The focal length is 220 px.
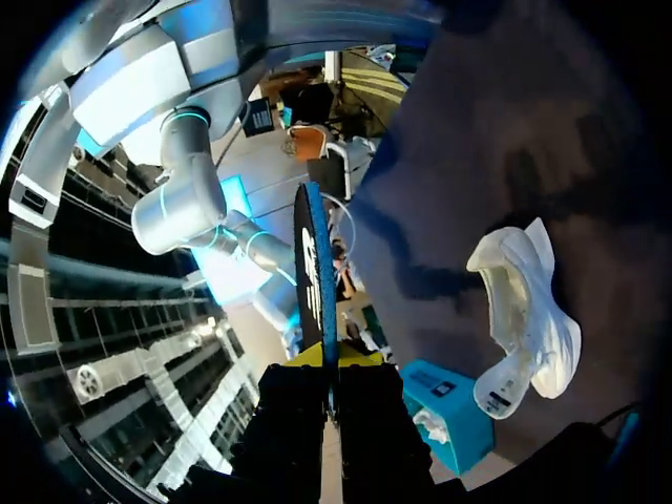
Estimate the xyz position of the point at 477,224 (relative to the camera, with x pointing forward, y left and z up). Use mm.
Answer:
(313, -238, 55)

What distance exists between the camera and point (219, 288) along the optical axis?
1794 mm

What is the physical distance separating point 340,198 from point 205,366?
6.041 m

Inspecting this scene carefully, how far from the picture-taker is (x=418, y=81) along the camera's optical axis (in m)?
0.276

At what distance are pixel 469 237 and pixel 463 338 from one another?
258 mm

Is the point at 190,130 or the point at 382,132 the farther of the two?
the point at 382,132

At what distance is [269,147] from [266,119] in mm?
356

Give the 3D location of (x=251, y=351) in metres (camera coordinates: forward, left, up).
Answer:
(2.186, 0.913, -1.035)

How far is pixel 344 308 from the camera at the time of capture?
2.293 meters

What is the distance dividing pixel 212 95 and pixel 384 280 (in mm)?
781

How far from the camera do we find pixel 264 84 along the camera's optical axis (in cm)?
192.1

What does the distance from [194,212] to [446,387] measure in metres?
0.687

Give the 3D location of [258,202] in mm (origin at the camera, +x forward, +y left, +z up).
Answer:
(2015, 726, 534)

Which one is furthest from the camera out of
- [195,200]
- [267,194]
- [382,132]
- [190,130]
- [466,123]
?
[267,194]

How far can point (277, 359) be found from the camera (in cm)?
225.7

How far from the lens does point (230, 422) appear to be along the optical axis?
15.191 feet

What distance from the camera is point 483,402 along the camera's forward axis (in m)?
0.174

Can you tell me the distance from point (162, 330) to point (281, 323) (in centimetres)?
598.3

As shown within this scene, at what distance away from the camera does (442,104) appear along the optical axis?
263 mm

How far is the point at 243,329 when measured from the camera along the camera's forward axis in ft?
7.059

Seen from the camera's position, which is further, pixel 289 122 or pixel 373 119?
pixel 289 122

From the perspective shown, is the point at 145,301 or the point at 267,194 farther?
the point at 145,301

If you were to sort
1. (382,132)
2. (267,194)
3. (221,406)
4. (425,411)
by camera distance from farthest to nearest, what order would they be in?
(221,406) → (267,194) → (382,132) → (425,411)
